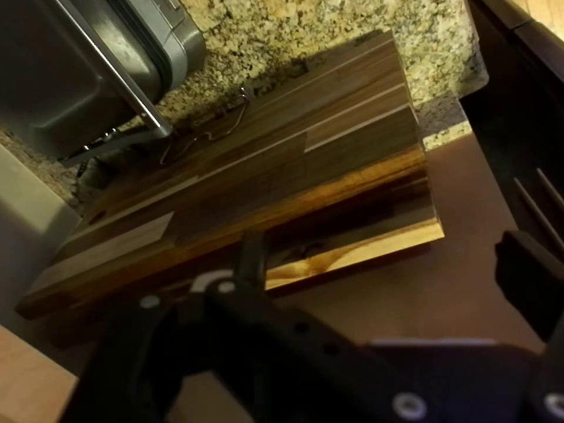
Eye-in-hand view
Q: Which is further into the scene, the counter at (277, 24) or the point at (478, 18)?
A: The point at (478, 18)
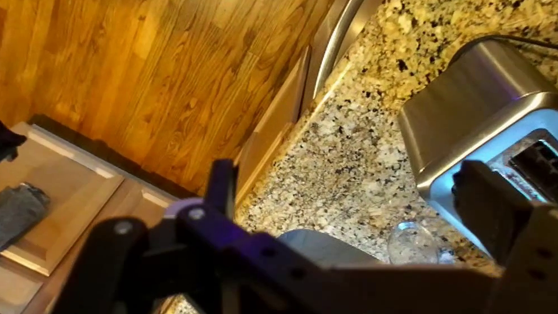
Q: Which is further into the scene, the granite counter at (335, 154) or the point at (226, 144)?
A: The point at (226, 144)
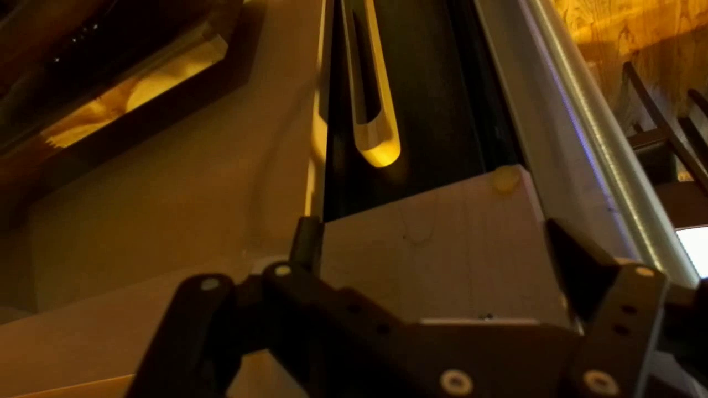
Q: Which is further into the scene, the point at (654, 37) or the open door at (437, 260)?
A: The point at (654, 37)
